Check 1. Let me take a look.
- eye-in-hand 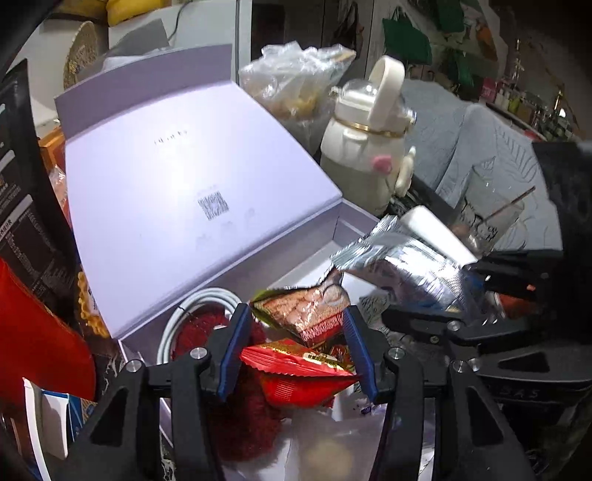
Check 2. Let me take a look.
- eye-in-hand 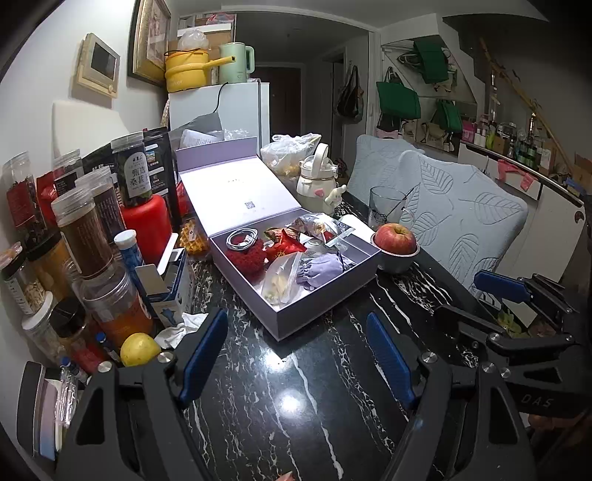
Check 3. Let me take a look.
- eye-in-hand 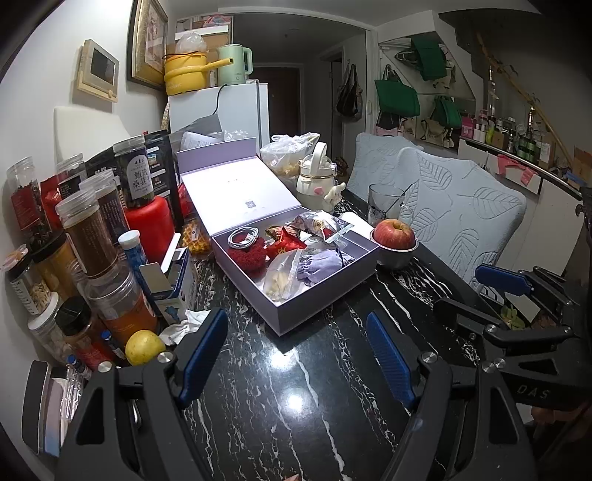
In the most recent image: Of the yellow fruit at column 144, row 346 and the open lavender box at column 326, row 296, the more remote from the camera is the open lavender box.
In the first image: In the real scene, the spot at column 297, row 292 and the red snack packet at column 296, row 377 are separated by 6.5cm, point to point.
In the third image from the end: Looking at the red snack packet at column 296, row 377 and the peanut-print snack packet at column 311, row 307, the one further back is the peanut-print snack packet.
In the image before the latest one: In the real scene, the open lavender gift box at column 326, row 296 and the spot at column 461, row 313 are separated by 21.3cm, point to point.
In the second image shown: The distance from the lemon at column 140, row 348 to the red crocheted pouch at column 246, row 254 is 22.7cm.
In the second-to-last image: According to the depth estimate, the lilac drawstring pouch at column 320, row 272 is 34.6cm from the camera.
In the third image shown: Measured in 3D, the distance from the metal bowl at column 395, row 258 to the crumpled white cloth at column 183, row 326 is 36.3cm.
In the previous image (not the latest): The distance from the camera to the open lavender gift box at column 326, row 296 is 31.0cm.
